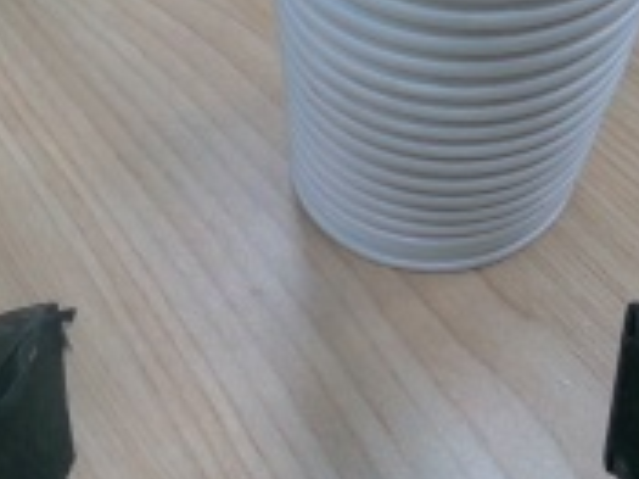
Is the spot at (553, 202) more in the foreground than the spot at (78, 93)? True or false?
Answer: True.
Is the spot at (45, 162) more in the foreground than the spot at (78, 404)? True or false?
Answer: False.
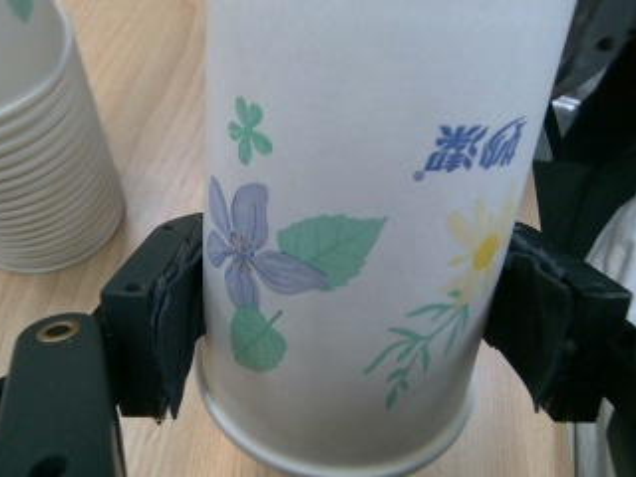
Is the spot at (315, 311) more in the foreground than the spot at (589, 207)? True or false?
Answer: True.
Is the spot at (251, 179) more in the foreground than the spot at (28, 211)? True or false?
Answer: True.
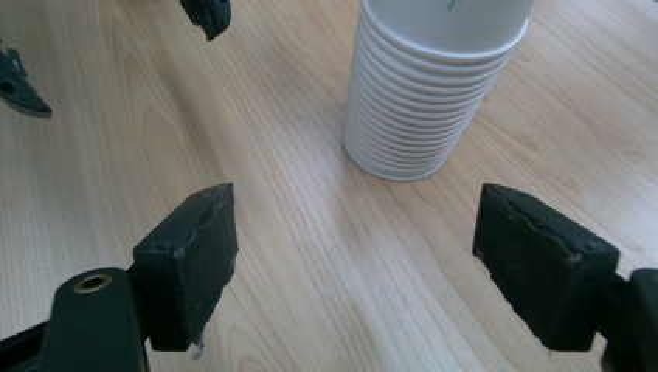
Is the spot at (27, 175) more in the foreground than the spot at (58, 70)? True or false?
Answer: True.
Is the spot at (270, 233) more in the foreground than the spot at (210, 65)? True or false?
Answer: True.
